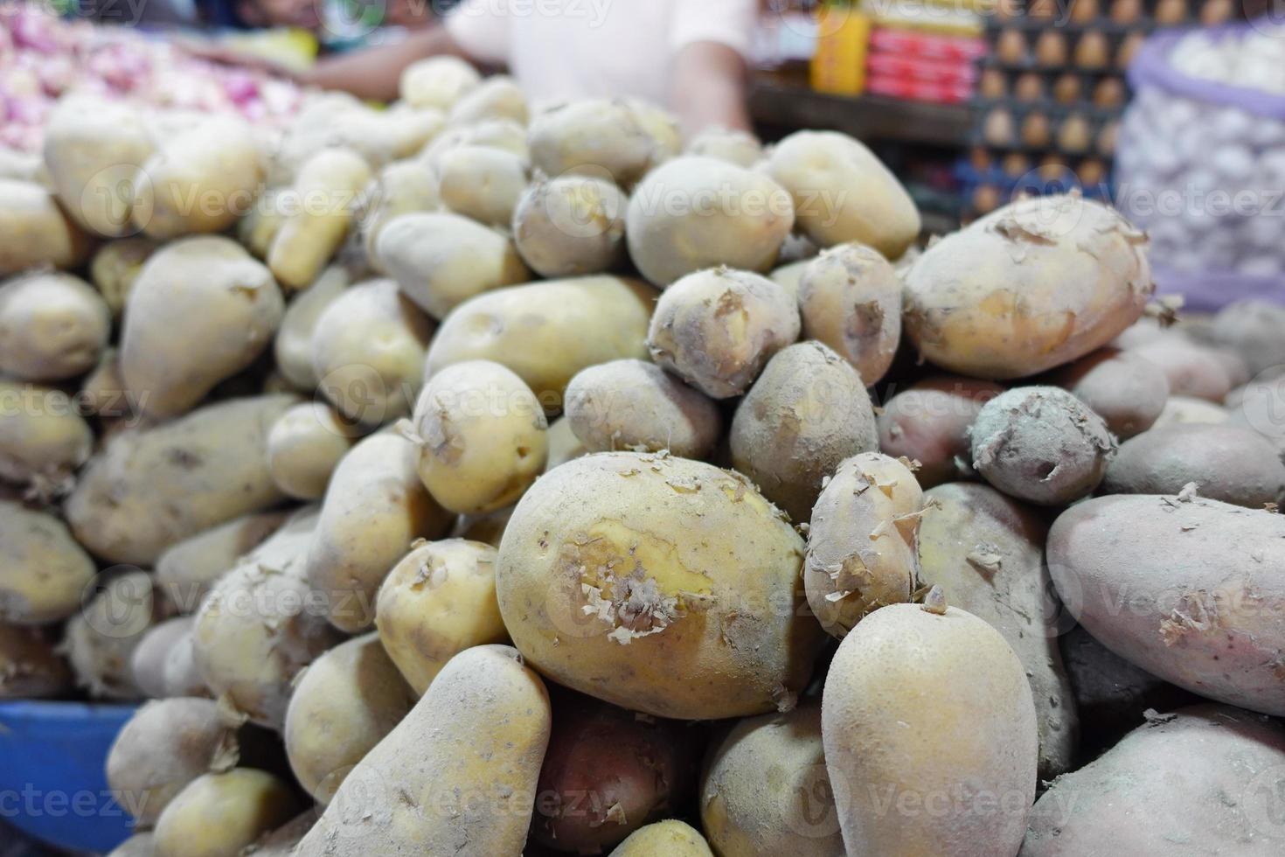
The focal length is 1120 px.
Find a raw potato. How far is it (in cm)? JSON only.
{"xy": [658, 586], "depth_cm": 32.7}
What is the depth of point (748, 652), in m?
0.334
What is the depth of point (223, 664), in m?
0.424
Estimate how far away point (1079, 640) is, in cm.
35.7
